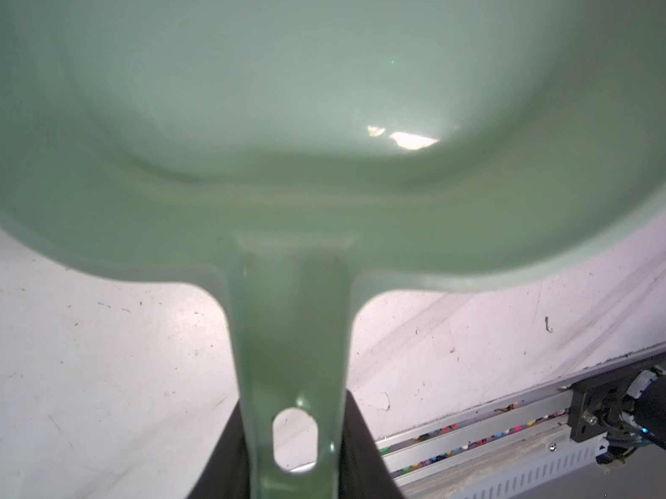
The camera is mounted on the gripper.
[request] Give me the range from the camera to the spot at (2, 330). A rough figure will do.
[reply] About 13 cm
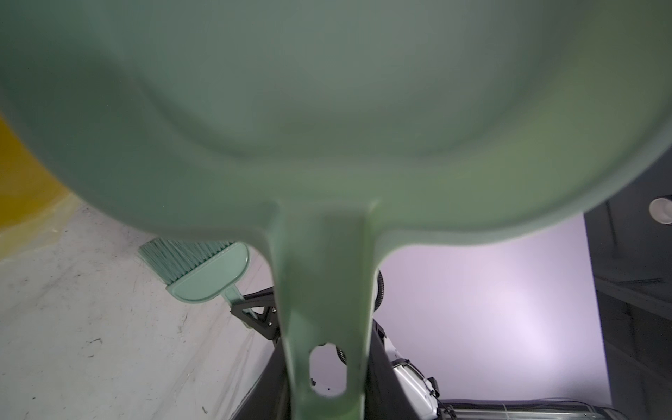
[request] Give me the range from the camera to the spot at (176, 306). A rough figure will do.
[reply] About 43 cm
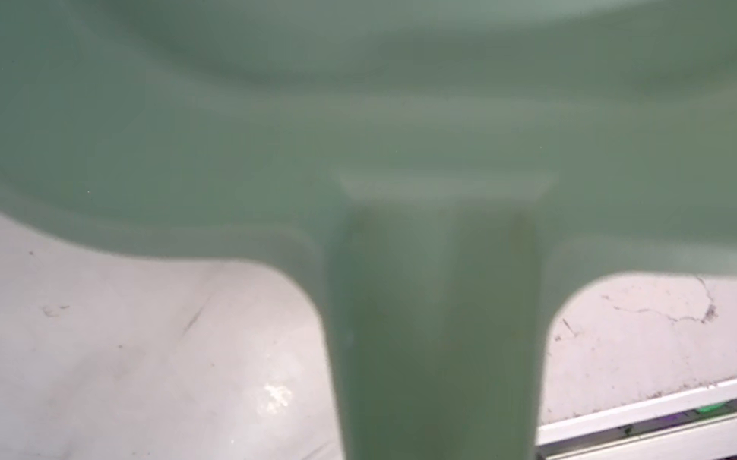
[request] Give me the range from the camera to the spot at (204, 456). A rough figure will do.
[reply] About 18 cm
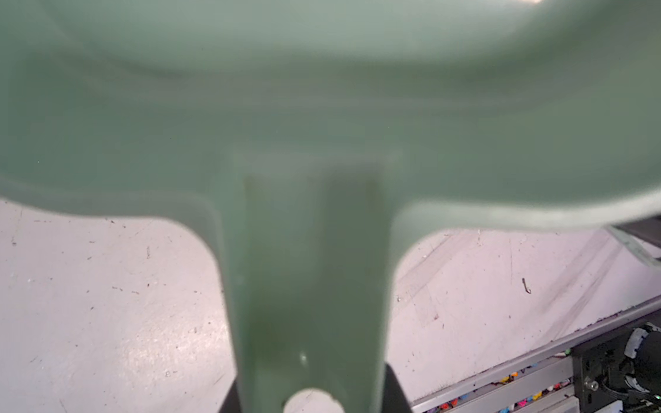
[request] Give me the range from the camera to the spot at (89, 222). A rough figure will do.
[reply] About 26 cm
